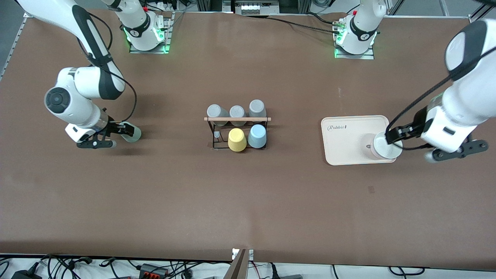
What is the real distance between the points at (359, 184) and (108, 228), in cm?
103.0
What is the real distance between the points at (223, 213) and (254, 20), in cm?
97.4
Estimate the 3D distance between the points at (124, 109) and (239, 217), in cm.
71.7
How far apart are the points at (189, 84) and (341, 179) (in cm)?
81.4
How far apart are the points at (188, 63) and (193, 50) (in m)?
0.08
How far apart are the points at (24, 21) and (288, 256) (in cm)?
176.3
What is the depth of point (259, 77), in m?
1.22
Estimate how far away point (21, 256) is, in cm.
97.9
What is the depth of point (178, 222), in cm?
100.8
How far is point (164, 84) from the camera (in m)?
1.21
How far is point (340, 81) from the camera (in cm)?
121.1
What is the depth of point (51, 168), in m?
1.08
